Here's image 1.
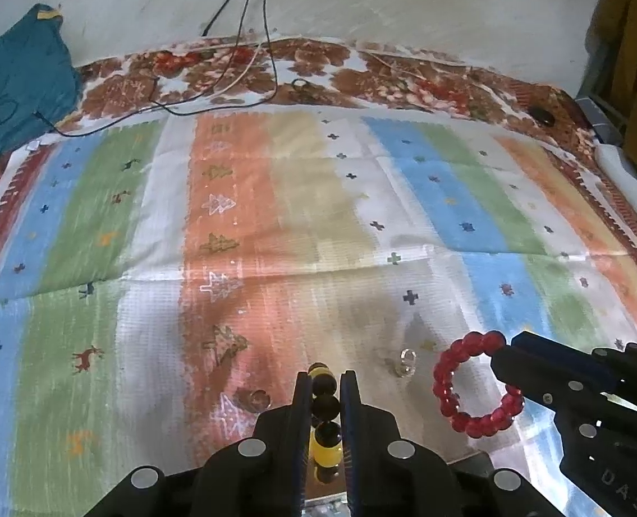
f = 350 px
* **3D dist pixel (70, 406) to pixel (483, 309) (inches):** 17
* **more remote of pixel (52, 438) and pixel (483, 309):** pixel (483, 309)
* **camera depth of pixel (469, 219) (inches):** 19
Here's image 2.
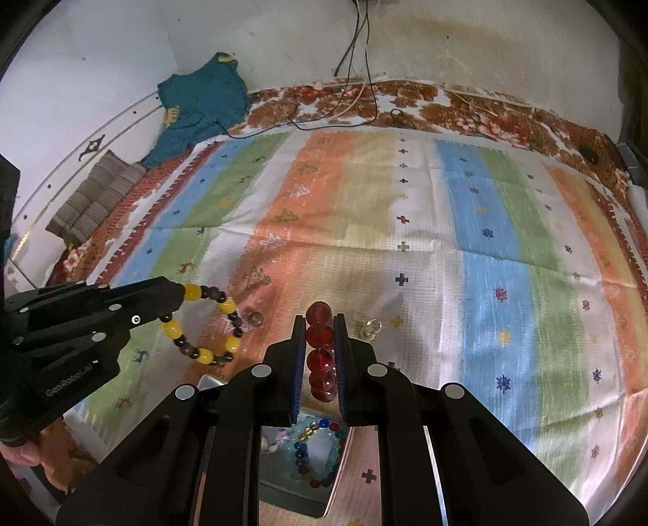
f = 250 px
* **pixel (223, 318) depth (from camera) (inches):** 12
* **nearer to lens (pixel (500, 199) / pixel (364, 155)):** pixel (500, 199)
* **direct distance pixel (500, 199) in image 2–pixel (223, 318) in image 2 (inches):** 20
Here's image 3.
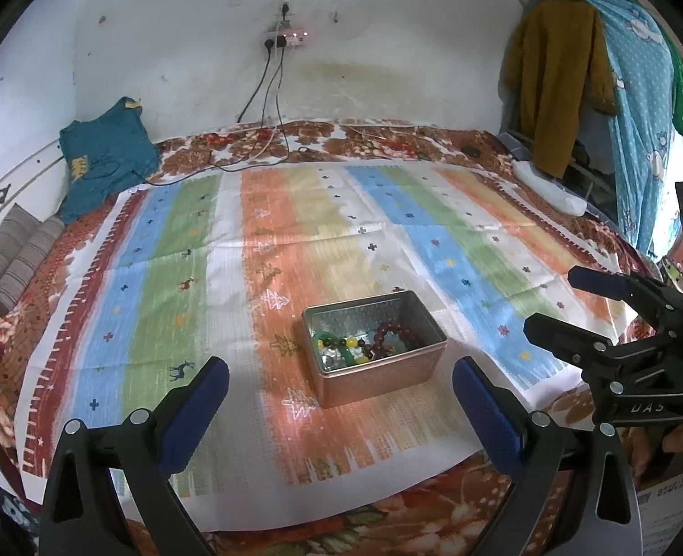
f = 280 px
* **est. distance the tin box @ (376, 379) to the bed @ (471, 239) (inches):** 18
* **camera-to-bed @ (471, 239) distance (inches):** 23
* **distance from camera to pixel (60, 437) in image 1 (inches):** 8
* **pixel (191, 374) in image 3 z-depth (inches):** 11
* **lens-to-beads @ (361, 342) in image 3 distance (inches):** 13
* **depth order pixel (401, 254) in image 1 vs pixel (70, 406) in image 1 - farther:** pixel (401, 254) in image 1
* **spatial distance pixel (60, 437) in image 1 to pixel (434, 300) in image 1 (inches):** 15
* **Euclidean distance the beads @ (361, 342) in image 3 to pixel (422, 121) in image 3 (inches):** 48
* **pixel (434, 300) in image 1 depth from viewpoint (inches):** 14
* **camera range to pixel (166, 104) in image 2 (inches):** 31
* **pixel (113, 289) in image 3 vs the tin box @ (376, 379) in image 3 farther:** pixel (113, 289) in image 3
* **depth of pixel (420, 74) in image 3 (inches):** 39
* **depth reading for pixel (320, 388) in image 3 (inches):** 10
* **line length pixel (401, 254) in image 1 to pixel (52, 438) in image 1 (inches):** 16
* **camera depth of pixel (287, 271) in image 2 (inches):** 13
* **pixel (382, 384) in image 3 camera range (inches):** 11
